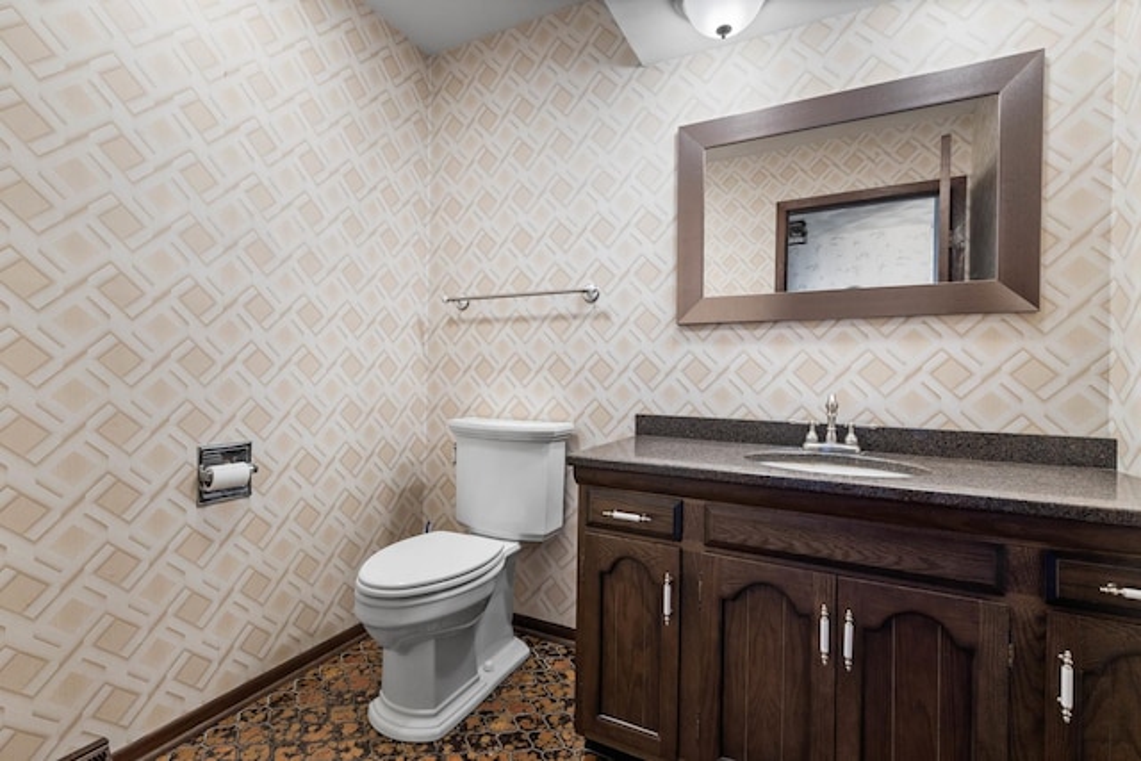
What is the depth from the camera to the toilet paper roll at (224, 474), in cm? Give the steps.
Edge pixels: (200, 477), (255, 470)
Physical size parallel to the image plane ≈ 17.2 cm
Apparent size = sqrt((255 - 200)^2 + (477 - 470)^2) = 55 px
Focal length ≈ 520 px
Distance from the camera = focal length * physical size / apparent size = 520 * 17.2 / 55 = 162.6 cm
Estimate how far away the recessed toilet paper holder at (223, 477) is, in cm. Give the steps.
Edge pixels: (226, 443), (226, 502)
Physical size parallel to the image plane ≈ 18.5 cm
Apparent size = 502 - 443 = 59 px
Distance from the camera = focal length * physical size / apparent size = 520 * 18.5 / 59 = 163.1 cm
